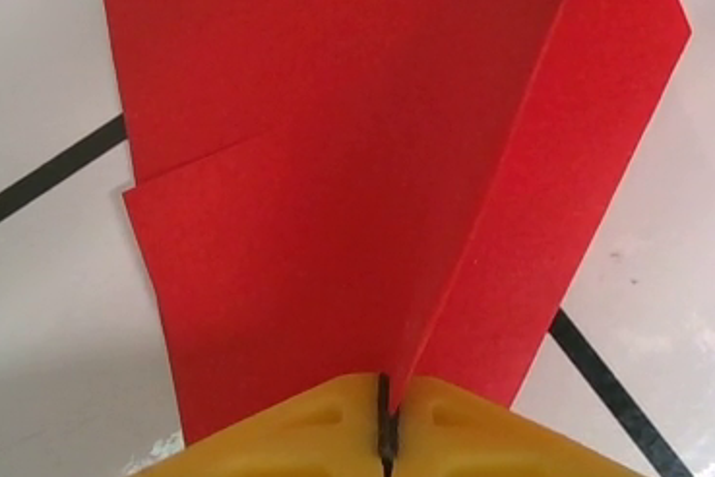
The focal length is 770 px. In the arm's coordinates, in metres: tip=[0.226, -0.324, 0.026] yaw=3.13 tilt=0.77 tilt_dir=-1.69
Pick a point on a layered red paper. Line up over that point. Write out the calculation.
Layered red paper: pixel (392, 74)
Spot straight below the gripper: (374, 409)
Error right in the picture ~ 0.001 m
Error up in the picture ~ 0.051 m
Picture right, in the arm's axes = (cos(yaw), sin(yaw)) = (cos(3.13), sin(3.13)) = (-1.000, 0.012)
Picture up, in the arm's axes = (-sin(yaw), cos(yaw)) = (-0.012, -1.000)
Move = error right * picture right + error up * picture up = 0.001 * (-1.000, 0.012) + 0.051 * (-0.012, -1.000) = (-0.002, -0.051) m
Goal = tip + move = (0.226, -0.324) + (-0.002, -0.051) = (0.224, -0.375) m
Length of the move = sqrt((-0.002)**2 + (-0.051)**2) = 0.051 m
Lined up to begin with (within 0.02 m)? 0.051 >= 0.02, so no
